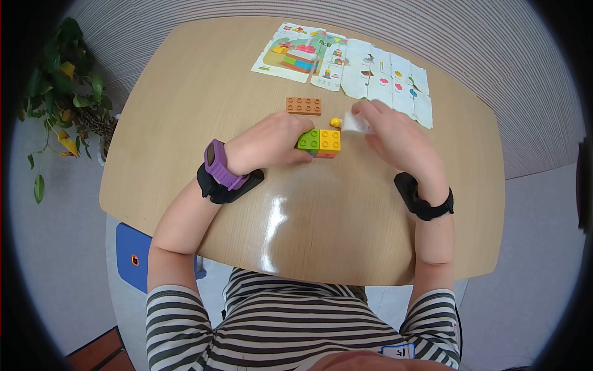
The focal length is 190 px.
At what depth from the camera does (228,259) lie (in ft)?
0.945

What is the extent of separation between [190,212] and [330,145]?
0.215 m

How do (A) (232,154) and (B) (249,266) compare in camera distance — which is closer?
(A) (232,154)

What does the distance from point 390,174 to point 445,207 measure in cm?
14.5

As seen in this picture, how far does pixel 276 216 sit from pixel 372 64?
1.287ft

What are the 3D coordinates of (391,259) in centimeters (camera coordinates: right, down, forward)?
(17.0, 13.4, 30.6)

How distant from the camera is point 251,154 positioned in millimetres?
206

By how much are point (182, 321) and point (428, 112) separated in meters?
0.580

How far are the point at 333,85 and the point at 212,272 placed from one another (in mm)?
1125

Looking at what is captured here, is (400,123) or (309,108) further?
(309,108)

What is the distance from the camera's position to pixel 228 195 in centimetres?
22.1

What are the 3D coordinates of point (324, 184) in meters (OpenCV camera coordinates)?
(0.040, -0.004, 0.313)

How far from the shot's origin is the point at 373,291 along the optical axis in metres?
1.006

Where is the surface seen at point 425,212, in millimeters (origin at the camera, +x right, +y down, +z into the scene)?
(171, 36, 217)

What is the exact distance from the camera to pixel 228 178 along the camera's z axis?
0.193m

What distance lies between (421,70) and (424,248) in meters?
0.444

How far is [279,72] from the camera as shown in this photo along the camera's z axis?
33.1cm

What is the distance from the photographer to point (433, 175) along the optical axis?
0.179 metres

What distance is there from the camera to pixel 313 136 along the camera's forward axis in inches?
10.70

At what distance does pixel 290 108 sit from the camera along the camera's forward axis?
0.313 m
